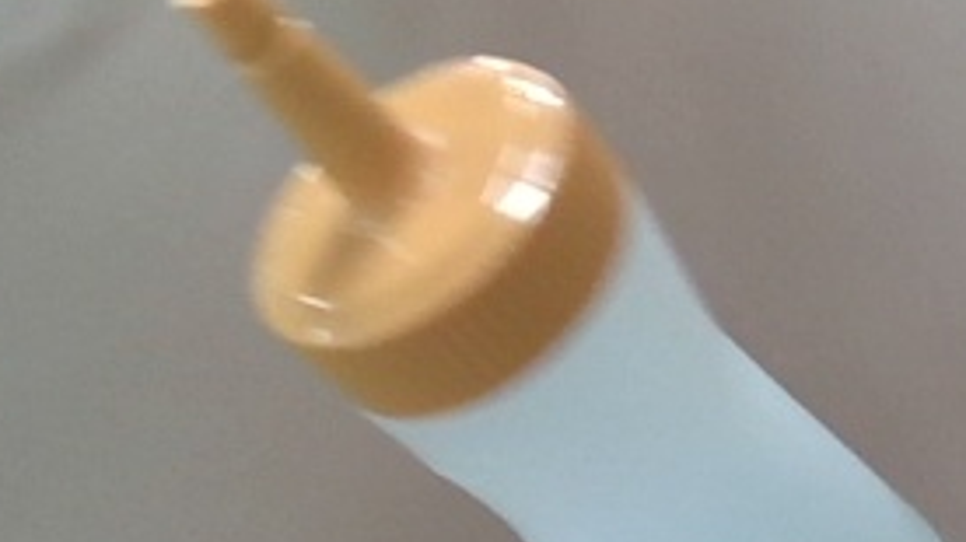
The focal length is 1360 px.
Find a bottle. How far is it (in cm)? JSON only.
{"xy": [460, 257], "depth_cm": 17.2}
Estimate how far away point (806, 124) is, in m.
0.40
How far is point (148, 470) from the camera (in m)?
0.45
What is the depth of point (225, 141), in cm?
55.5
